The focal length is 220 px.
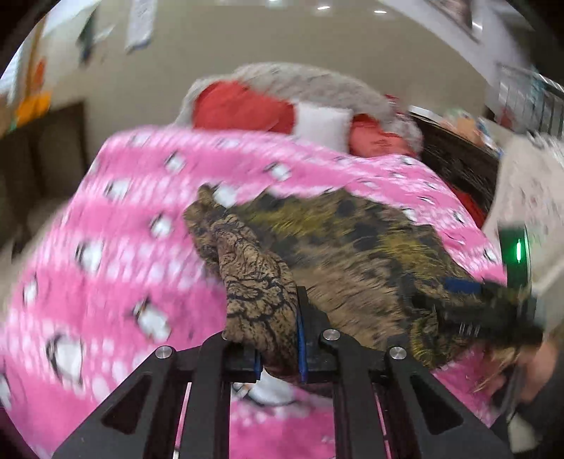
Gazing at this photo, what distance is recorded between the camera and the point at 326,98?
2.822 ft

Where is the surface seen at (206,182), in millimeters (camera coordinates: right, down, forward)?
(-114, -83, 315)

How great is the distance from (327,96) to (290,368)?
1073mm

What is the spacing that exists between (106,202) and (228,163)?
21.3 cm

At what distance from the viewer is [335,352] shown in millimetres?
71

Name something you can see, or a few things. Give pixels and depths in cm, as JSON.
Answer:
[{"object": "garment", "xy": [254, 279], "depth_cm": 10.6}, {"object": "bedspread", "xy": [106, 247], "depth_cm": 20.7}]

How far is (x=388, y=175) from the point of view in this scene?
0.544 meters

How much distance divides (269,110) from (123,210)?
2.224 ft

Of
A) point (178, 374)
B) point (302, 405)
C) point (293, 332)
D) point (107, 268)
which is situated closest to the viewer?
point (178, 374)

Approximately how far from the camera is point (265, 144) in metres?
0.439

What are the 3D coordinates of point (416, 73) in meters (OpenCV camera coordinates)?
(0.914, -1.087, 0.926)

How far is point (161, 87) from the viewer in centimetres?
88.7

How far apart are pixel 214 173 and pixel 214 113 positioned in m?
0.575

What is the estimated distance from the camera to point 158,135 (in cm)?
36.1

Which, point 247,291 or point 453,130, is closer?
point 247,291

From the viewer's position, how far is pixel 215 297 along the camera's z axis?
205mm

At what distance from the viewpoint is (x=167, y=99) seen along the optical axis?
94.4cm

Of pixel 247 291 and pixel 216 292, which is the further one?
pixel 216 292
